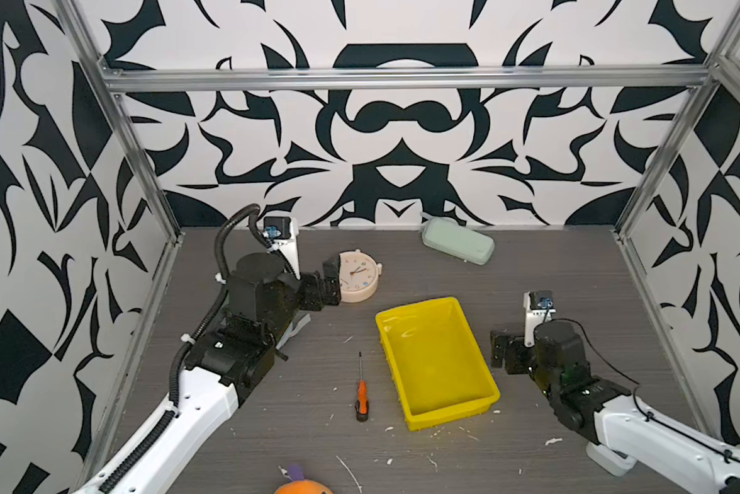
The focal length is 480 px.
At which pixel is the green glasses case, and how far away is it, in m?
(444, 235), 1.193 m
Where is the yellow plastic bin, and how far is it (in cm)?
(441, 373), 98.7 cm
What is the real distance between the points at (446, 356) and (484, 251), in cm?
29.0
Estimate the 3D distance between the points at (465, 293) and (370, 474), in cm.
48.0
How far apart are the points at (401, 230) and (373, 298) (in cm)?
25.3
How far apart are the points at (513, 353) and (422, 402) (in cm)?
22.4
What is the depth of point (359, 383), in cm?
95.4
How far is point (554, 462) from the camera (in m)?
0.86
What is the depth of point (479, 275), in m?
1.15
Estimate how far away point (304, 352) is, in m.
1.01
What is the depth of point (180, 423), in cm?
47.9
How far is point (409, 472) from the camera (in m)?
0.86
